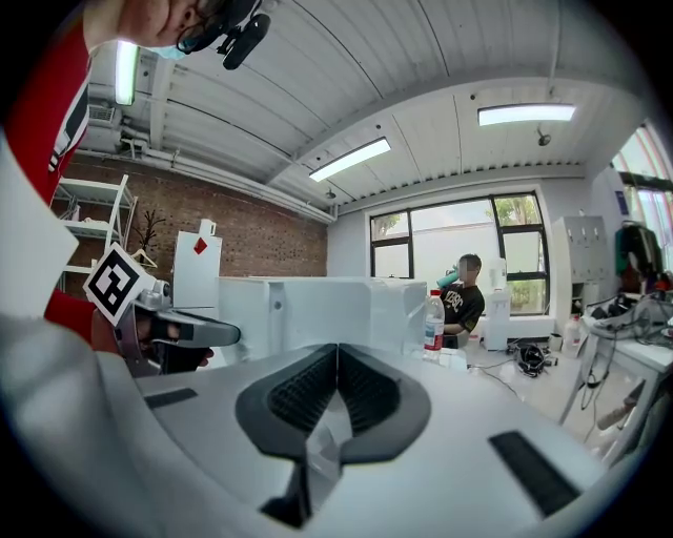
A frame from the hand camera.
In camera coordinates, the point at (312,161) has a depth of 2.18 meters.
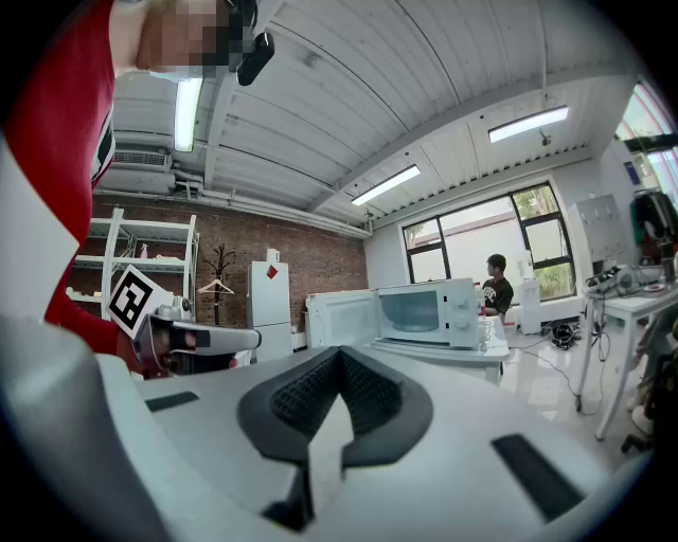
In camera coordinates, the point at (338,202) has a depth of 3.12 meters.
